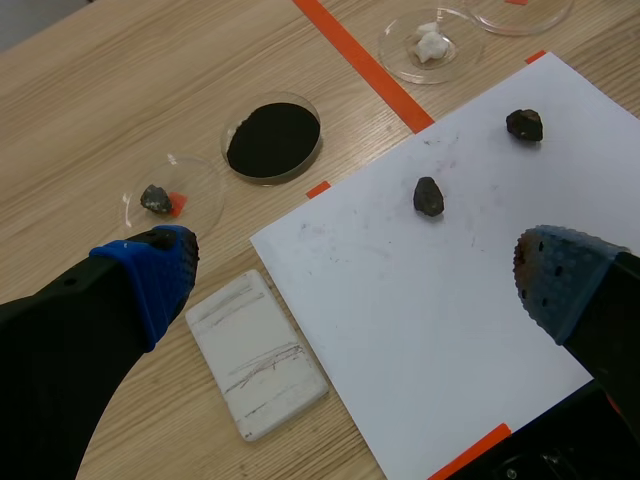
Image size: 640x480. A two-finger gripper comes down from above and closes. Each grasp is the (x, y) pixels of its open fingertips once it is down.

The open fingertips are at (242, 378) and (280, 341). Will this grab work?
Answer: No

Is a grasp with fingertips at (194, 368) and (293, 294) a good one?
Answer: Yes

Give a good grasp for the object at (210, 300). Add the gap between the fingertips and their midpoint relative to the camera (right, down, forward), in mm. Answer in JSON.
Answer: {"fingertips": [[204, 385], [306, 317]], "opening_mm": 85, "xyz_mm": [-47, 73, 275]}

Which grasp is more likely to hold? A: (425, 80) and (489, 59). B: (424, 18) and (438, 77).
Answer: B

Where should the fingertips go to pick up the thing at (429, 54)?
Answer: [[388, 59], [473, 35]]

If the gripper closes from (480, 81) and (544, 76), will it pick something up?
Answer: No

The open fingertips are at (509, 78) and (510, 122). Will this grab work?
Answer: No

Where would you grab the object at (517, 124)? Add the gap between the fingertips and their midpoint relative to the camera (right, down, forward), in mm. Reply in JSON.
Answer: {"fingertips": [[514, 158], [529, 104]], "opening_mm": 53, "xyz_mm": [154, -90, 302]}

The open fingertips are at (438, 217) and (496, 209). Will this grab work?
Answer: No

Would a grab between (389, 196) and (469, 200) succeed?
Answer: Yes

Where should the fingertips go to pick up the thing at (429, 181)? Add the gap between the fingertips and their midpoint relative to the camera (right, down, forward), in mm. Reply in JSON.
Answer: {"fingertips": [[400, 204], [456, 197]], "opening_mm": 41, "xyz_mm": [78, -35, 294]}

